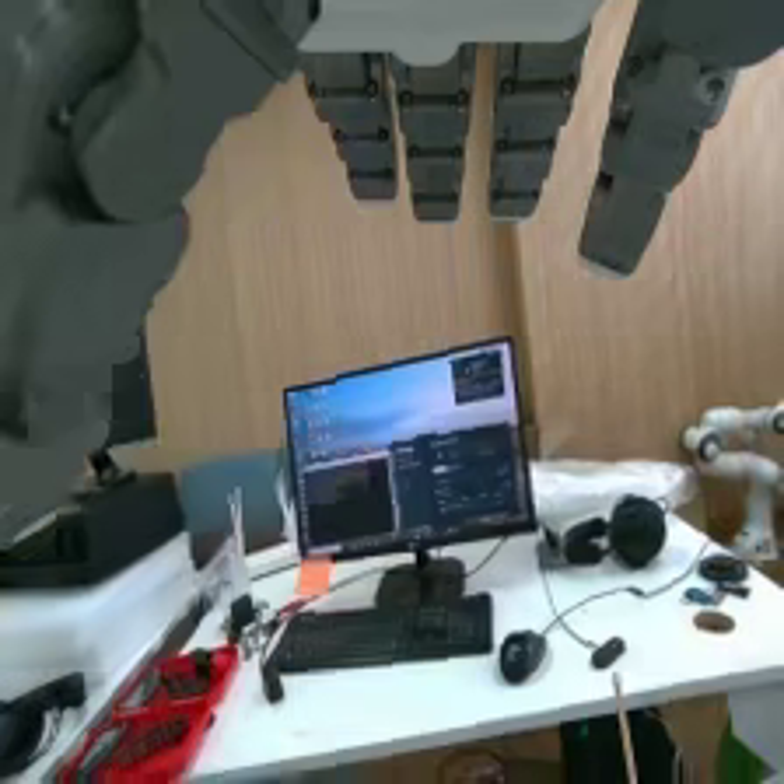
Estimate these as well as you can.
| the monitor observed depth | 108.2 cm |
| the monitor max extent | 52.8 cm |
